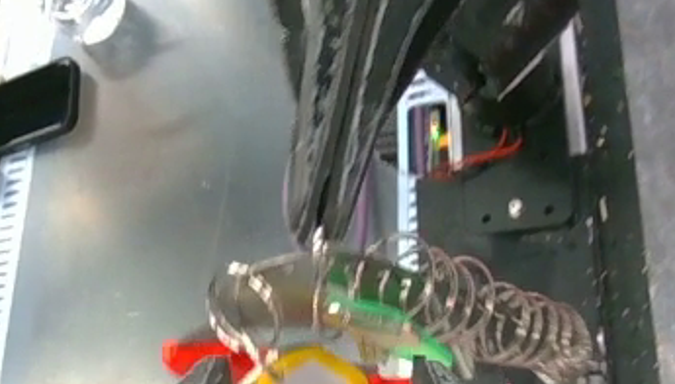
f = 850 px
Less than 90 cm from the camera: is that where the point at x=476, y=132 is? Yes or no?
yes

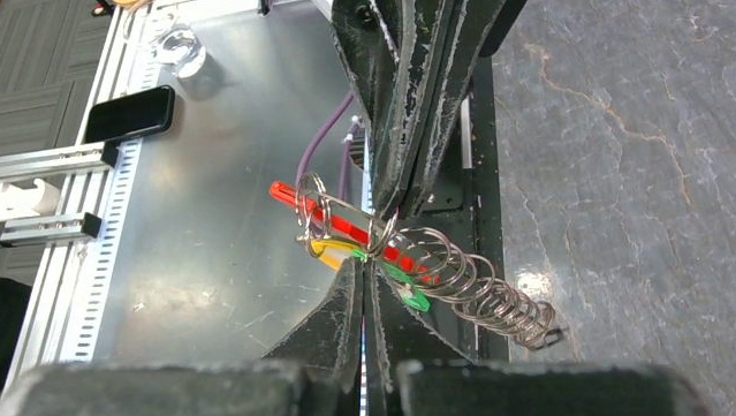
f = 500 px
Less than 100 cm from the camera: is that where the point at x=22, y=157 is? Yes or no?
yes

